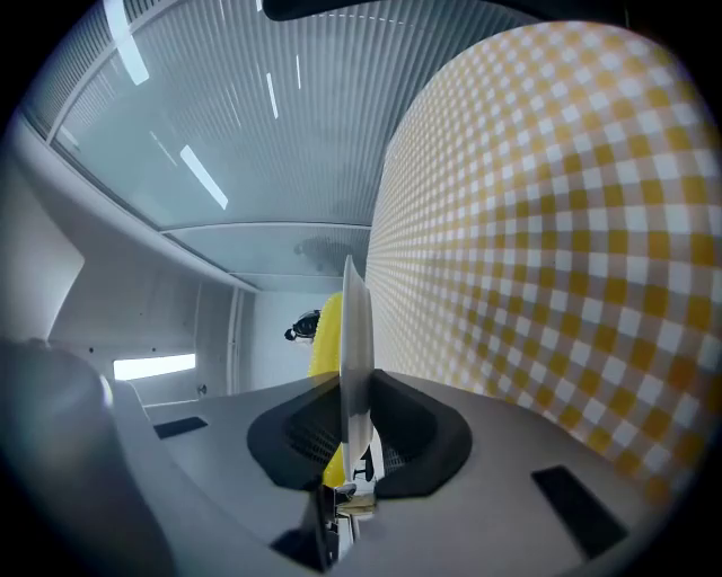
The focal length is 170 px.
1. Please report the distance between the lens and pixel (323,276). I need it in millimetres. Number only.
2068
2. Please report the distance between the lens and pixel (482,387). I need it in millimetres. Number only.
106
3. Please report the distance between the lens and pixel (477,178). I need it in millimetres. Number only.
117
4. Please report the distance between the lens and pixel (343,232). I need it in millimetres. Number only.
1072
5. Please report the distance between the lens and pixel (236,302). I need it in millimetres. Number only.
2554
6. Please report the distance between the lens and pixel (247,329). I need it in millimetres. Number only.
2796
